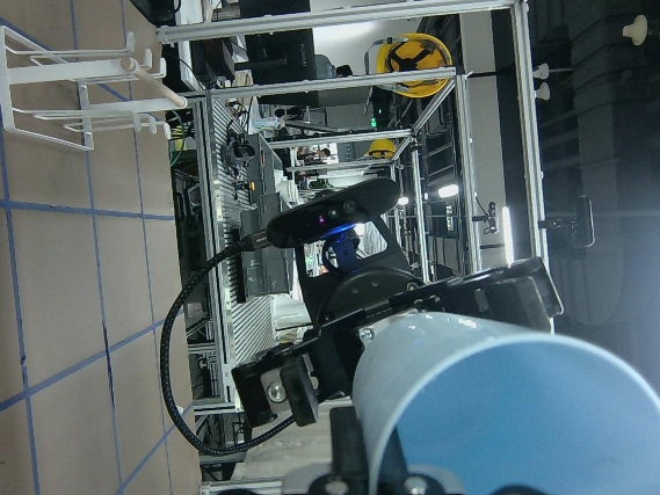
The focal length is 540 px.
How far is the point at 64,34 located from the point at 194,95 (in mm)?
1093

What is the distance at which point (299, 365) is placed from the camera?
0.24 metres

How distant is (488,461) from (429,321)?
57 millimetres

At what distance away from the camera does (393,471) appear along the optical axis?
122 millimetres

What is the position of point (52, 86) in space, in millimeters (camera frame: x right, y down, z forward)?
(-417, -243, 801)

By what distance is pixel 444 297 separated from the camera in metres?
0.26

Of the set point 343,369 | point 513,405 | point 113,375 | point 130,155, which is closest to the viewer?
point 513,405

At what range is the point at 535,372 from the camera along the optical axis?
172 mm

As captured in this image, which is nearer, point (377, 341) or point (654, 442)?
point (654, 442)

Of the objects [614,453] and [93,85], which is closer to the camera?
[614,453]

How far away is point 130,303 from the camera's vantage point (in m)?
1.03

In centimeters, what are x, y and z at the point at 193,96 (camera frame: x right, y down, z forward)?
(-49.1, -54.1, 191.9)

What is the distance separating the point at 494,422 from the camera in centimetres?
19.2

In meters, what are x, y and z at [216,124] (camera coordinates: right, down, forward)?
(-0.425, -0.460, 2.004)

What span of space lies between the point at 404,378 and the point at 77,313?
2.597ft

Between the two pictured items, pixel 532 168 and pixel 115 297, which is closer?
pixel 115 297

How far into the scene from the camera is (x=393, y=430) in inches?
5.38

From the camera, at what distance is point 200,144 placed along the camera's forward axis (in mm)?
1926

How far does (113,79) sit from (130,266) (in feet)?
1.46

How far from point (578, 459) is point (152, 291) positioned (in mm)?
1088

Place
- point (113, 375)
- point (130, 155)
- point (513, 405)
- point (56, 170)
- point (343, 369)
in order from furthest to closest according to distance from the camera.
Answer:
point (130, 155) → point (113, 375) → point (56, 170) → point (343, 369) → point (513, 405)

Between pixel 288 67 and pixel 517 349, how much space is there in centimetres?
230.5

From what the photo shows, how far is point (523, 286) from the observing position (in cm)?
22.1
